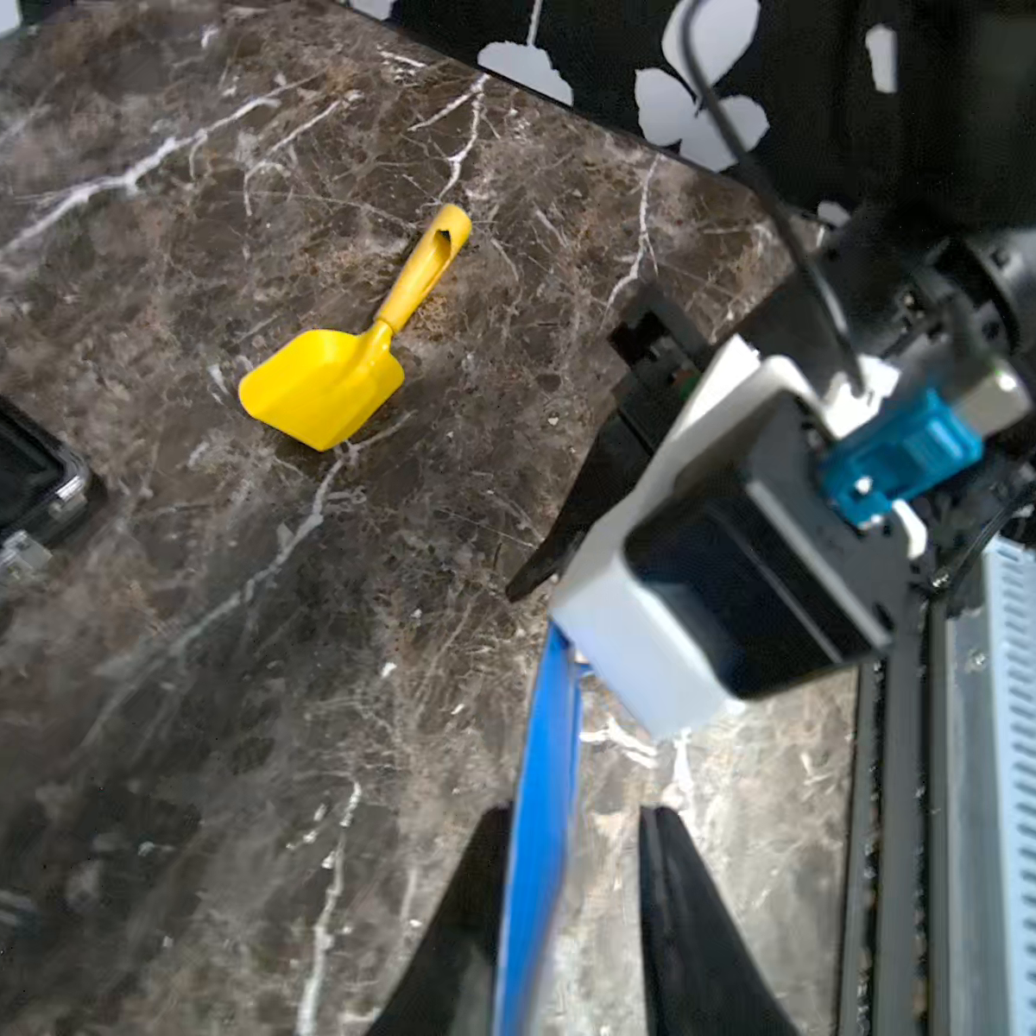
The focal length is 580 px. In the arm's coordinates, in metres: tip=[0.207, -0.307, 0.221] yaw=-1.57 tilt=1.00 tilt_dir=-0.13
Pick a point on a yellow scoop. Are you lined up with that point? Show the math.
Yellow scoop: pixel (332, 375)
Where the gripper would land if it went straight down: (580, 830)
Error right in the image ≈ -0.115 m
Error up in the image ≈ 0.235 m
Image right, in the arm's axes = (cos(yaw), sin(yaw)) = (cos(-1.57), sin(-1.57)) = (0.001, -1.000)
Image up, in the arm's axes = (-sin(yaw), cos(yaw)) = (1.000, 0.001)
Move = error right * image right + error up * image up = -0.115 * (0.001, -1.000) + 0.235 * (1.000, 0.001) = (0.235, 0.115) m
Goal = tip + move = (0.207, -0.307) + (0.235, 0.115) = (0.442, -0.192) m
Length of the move = sqrt(0.235^2 + 0.115^2) = 0.262 m
Lined up (within 0.02 m)? 0.262 >= 0.02, so no
